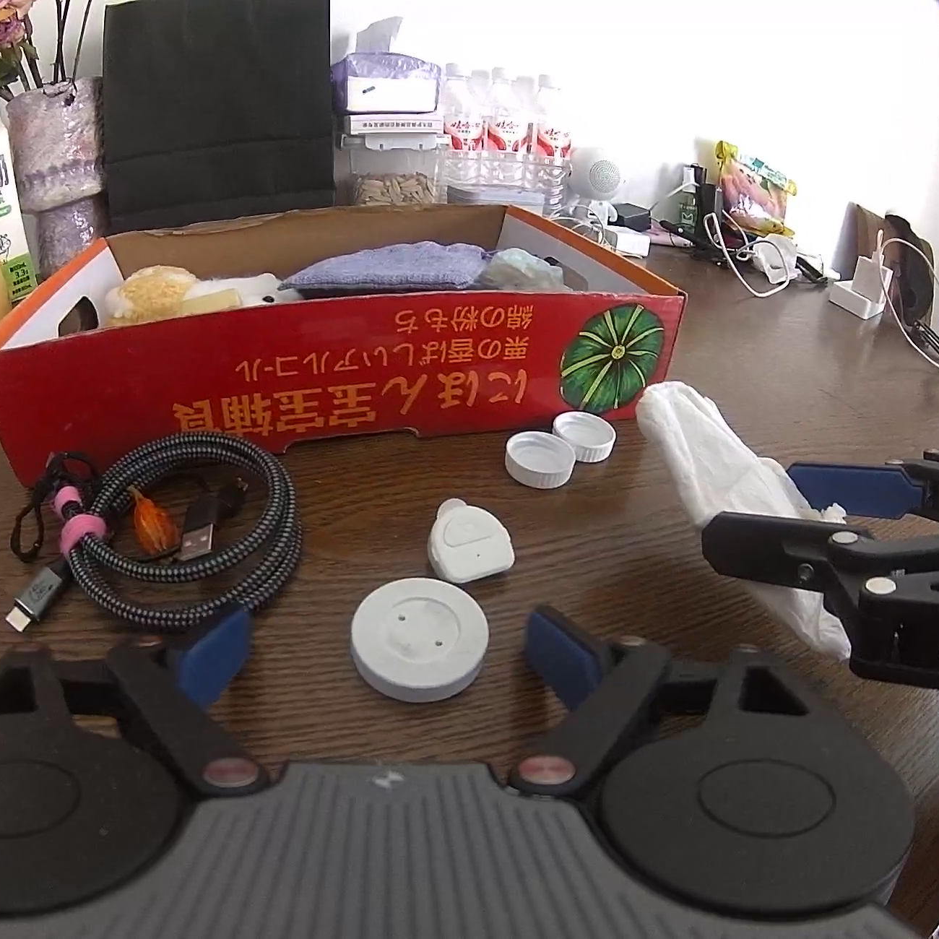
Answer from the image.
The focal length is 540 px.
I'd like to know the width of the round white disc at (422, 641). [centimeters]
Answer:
Around 4.0 cm across.
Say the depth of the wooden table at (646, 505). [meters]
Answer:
Depth: 0.212 m.
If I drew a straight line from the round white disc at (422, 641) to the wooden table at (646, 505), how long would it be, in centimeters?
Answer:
The distance is about 12.2 cm.
